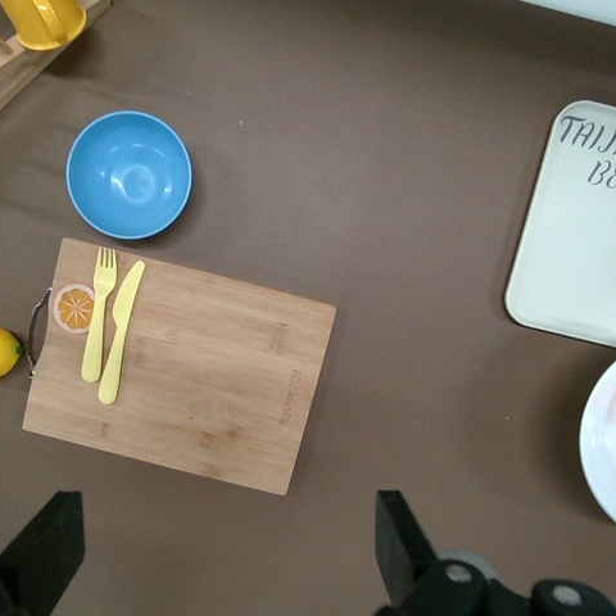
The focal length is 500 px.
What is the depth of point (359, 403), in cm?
60.4
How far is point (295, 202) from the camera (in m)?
0.585
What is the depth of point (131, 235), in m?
0.549
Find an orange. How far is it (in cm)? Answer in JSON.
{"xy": [73, 302], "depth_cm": 58.1}
